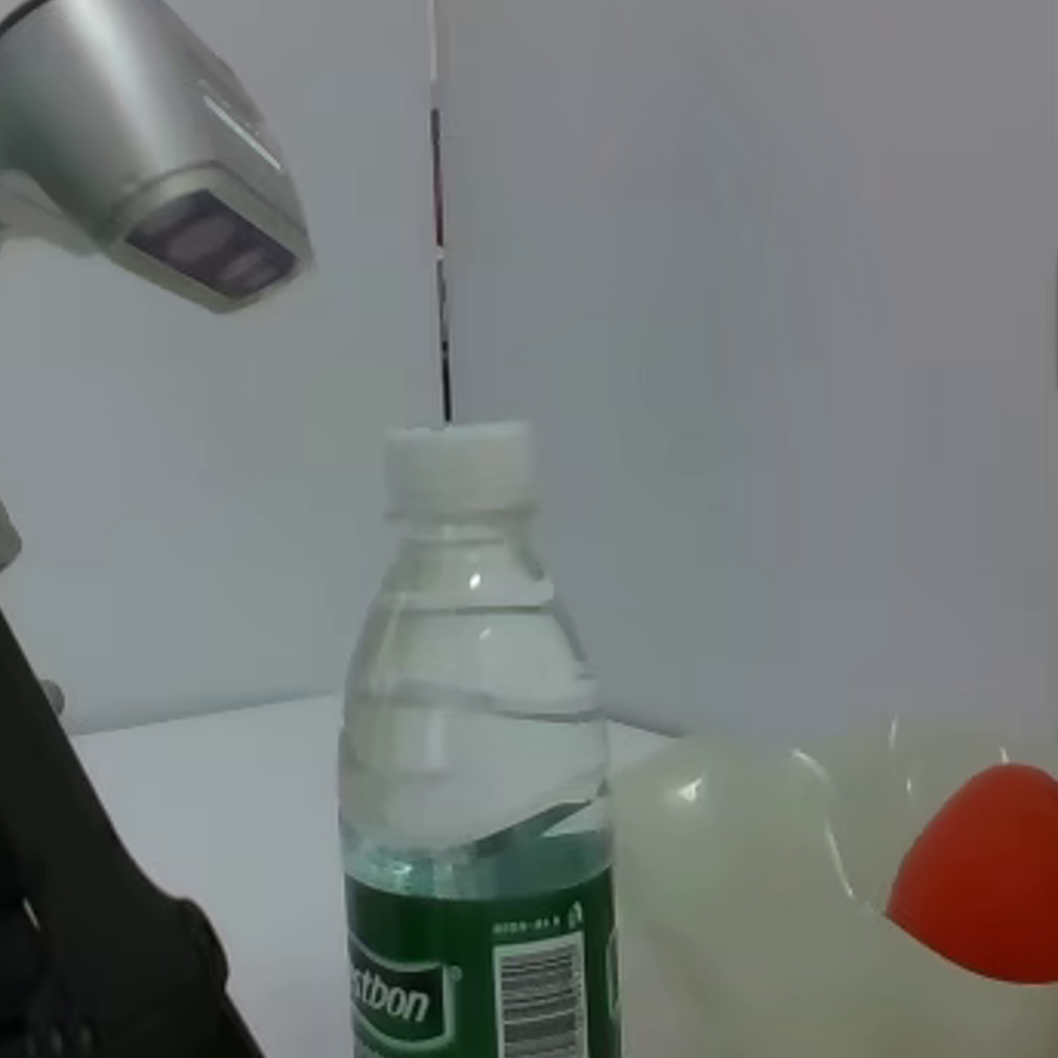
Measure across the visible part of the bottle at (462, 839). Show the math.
Physical size ≈ 5.8 cm
Opposite edges: (343, 844), (613, 833)
Size in pixels = √((613 - 343)² + (844 - 833)²) = 270 px
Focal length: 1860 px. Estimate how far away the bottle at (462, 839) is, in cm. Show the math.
Depth = focal length · physical size / size in pixels = 1860 · 5.8 / 270 = 40.0 cm
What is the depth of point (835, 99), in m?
0.741
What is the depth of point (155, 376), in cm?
94.4
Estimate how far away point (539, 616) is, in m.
0.397
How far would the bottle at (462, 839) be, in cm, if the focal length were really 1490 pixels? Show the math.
Depth = focal length · physical size / size in pixels = 1490 · 5.8 / 270 = 32.0 cm
